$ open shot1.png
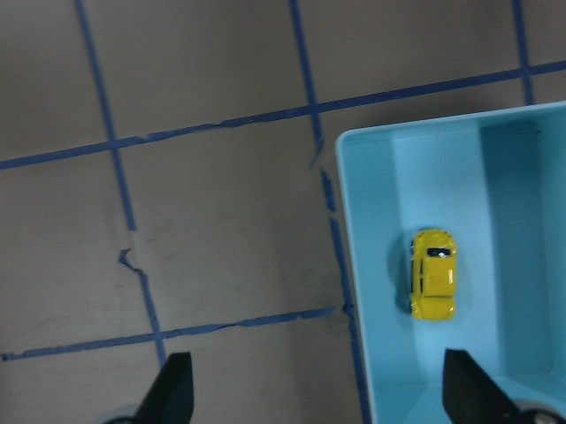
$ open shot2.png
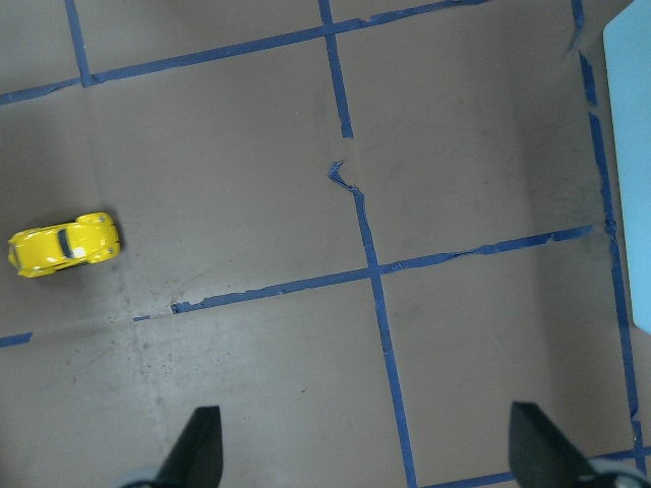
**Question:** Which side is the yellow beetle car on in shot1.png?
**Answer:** Right.

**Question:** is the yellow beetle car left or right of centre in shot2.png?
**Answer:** Left.

